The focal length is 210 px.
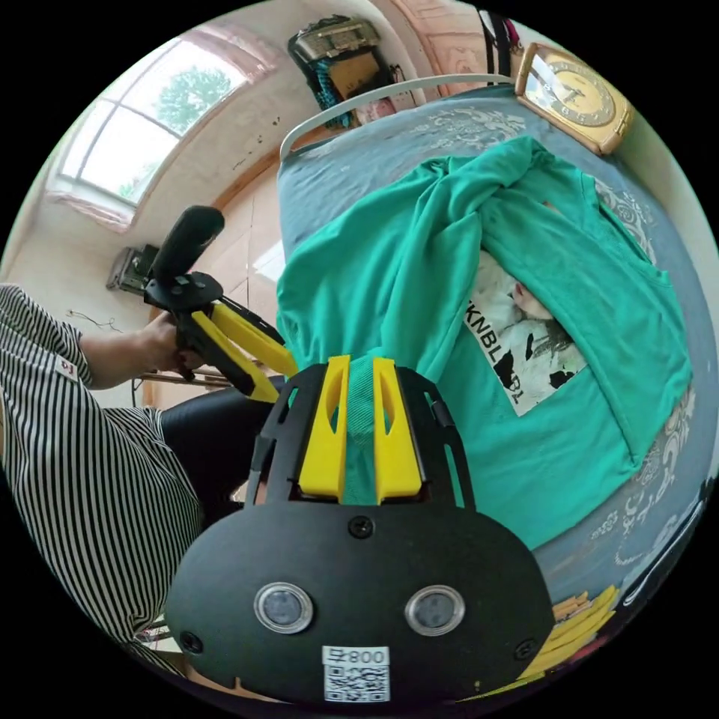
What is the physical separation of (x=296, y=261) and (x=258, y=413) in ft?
0.783

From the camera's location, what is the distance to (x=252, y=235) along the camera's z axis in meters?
1.379

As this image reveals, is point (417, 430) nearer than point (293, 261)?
Yes

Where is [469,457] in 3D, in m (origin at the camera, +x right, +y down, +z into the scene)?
(0.124, 0.105, 0.204)

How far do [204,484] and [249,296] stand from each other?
4.102ft

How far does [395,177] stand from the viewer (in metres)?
0.293

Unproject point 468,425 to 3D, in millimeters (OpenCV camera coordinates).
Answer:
(121, 69, 210)

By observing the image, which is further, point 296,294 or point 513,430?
point 296,294

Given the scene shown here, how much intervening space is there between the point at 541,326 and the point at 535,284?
0.052m

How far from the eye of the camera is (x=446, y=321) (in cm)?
22.7

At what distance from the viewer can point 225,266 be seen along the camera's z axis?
1473 mm

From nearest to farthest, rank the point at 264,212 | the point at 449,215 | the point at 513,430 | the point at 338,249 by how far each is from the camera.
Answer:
the point at 513,430 → the point at 449,215 → the point at 338,249 → the point at 264,212

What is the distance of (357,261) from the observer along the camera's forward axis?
28.4 cm

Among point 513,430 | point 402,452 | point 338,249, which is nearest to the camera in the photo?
point 402,452

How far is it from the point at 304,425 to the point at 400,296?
0.666 ft

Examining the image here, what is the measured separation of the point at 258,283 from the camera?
1.208 metres

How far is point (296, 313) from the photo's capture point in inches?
11.57

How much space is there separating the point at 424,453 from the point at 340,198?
443 millimetres

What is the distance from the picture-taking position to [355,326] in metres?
0.269

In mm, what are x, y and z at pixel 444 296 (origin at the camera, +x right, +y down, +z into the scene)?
(100, -80, 230)

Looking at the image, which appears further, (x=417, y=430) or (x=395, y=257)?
(x=395, y=257)

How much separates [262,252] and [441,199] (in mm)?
1422

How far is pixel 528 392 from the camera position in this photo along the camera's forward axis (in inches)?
7.47
